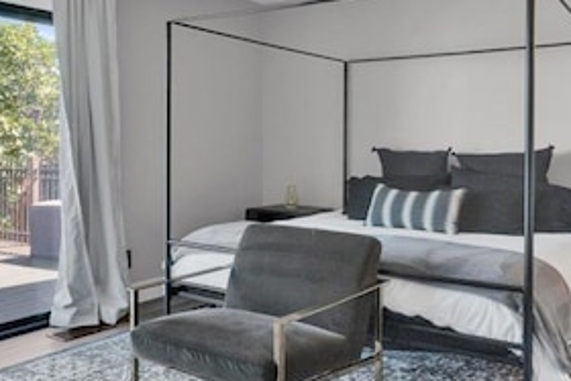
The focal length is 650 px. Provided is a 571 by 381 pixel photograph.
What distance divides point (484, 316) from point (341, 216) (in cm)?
205

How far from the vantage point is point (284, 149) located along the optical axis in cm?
578

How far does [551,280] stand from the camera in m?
2.98

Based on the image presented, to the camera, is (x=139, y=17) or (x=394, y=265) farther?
(x=139, y=17)

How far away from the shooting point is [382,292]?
9.76 feet

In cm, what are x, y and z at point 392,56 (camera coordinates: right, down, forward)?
(85, -108, 522)

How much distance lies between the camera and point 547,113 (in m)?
4.53

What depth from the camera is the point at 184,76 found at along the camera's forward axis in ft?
16.5

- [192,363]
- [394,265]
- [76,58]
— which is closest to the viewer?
[192,363]

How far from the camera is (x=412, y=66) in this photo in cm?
507

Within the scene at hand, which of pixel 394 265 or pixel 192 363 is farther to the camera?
pixel 394 265

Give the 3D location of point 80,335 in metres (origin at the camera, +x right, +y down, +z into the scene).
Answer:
(-1.28, 0.90, 4.06)

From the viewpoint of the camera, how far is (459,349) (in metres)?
2.89

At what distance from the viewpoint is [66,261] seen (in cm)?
408

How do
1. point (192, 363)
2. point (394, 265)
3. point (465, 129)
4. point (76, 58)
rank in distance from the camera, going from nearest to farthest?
point (192, 363)
point (394, 265)
point (76, 58)
point (465, 129)

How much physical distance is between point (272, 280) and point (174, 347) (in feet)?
2.06

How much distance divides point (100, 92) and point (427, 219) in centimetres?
221

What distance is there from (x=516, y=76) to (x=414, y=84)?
77cm

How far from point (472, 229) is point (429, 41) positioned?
1.68 metres

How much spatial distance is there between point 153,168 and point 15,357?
1702mm

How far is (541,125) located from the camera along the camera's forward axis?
4564mm

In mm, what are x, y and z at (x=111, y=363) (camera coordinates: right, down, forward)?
(-944, 931, 3517)
